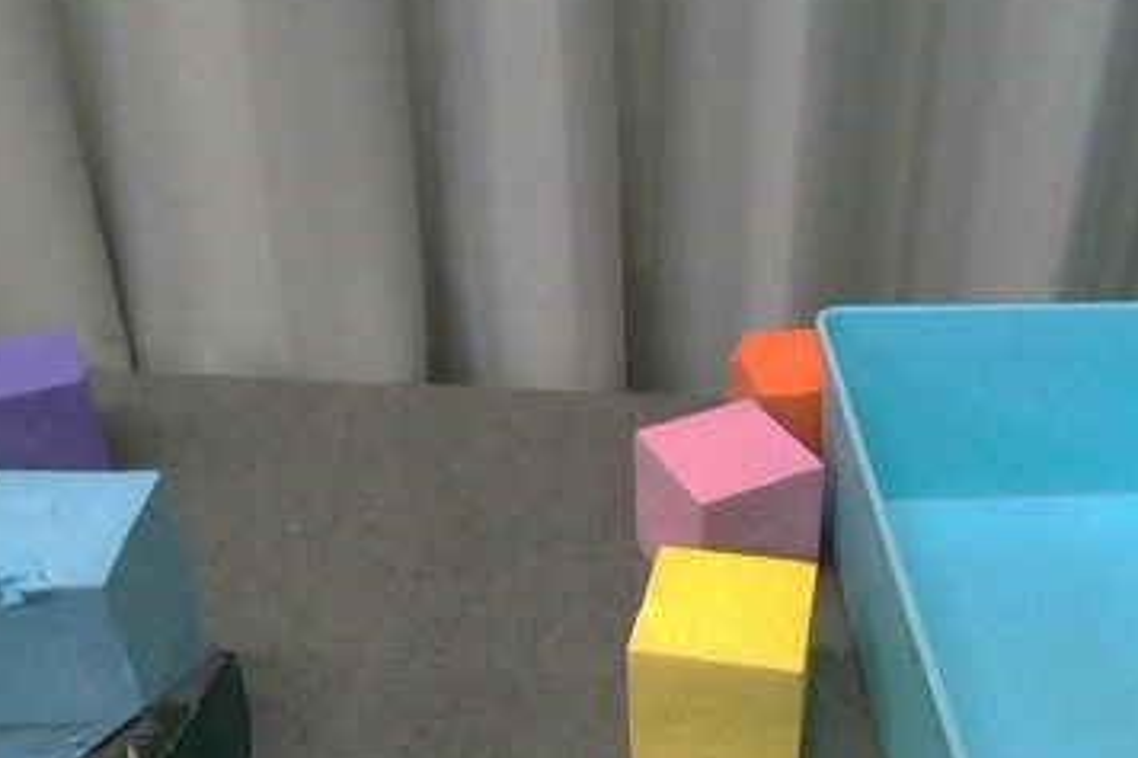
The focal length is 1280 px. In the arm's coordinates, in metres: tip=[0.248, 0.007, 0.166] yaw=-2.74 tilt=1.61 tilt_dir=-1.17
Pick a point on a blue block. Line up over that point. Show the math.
Blue block: at (52, 586)
Where the gripper would land: below the picture
Gap right in the picture ≈ -0.189 m
Gap up in the picture ≈ 0.229 m
Picture right, in the arm's axes = (cos(yaw), sin(yaw)) = (cos(-2.74), sin(-2.74)) = (-0.920, -0.391)
Picture up, in the arm's axes = (-sin(yaw), cos(yaw)) = (0.391, -0.920)
Move = gap right * picture right + gap up * picture up = -0.189 * (-0.920, -0.391) + 0.229 * (0.391, -0.920) = (0.263, -0.137) m
New position = tip + move = (0.248, 0.007) + (0.263, -0.137) = (0.511, -0.130) m
Distance to move = sqrt(0.263^2 + (-0.137)^2) = 0.297 m
Lined up already (within 0.02 m)? 0.297 >= 0.02, so no
